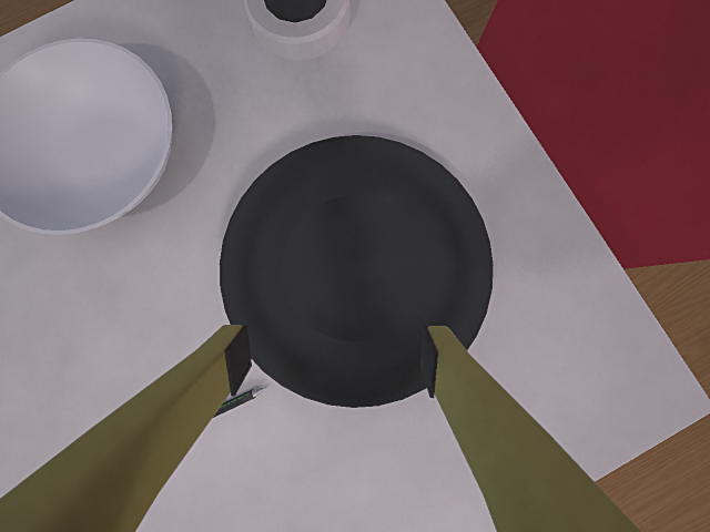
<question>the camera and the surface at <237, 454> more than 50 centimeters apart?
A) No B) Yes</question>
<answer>A</answer>
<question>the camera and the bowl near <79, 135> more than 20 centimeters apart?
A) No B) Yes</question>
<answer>B</answer>
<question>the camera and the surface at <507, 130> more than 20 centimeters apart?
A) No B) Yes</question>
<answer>B</answer>
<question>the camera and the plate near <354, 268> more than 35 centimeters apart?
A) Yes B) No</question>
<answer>B</answer>
